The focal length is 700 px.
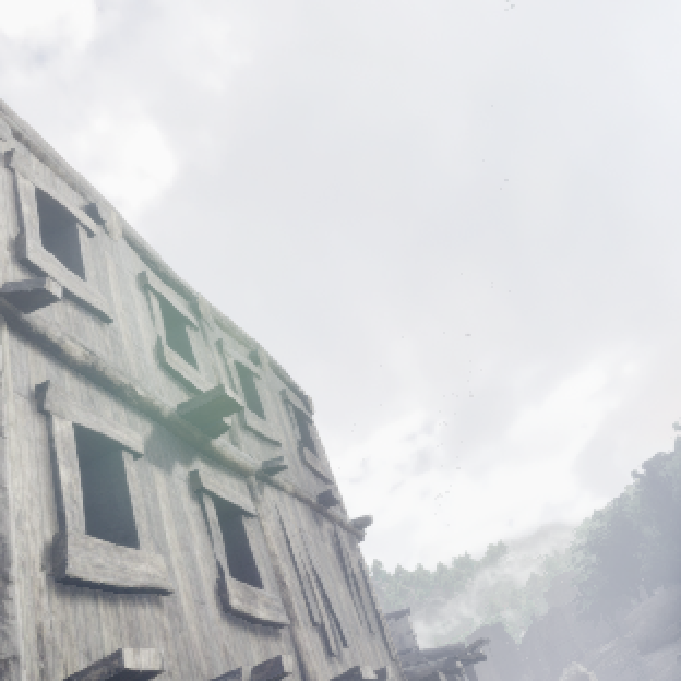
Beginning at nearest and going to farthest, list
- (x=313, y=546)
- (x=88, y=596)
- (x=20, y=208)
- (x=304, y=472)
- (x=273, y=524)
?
(x=88, y=596) < (x=20, y=208) < (x=273, y=524) < (x=313, y=546) < (x=304, y=472)

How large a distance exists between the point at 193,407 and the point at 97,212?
8.33 feet

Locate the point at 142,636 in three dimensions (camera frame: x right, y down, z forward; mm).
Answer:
(-1302, 2004, 5710)

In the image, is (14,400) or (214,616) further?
(214,616)

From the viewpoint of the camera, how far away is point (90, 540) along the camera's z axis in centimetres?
543

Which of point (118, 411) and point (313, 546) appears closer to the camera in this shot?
point (118, 411)

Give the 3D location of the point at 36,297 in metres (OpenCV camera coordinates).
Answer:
(-2.18, -0.39, 5.70)

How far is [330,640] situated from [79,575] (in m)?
4.91

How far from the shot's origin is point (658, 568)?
73.3 m

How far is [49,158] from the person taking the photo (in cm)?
799

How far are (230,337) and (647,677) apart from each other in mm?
57710

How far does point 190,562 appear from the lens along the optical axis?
6979 millimetres

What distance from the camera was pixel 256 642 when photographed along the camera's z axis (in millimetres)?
7557

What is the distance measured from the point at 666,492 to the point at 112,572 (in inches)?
2361

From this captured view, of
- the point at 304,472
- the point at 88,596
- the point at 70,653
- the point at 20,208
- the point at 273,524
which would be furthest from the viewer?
the point at 304,472

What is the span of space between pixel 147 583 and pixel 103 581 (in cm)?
58

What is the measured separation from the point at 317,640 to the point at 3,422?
5341 mm

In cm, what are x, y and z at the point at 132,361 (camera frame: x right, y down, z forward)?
(-203, 11, 776)

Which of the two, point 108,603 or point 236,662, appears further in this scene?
point 236,662

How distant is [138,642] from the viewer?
5620mm

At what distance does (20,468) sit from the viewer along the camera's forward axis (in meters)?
5.13

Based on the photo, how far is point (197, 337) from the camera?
10.3 metres

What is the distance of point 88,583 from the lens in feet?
17.3
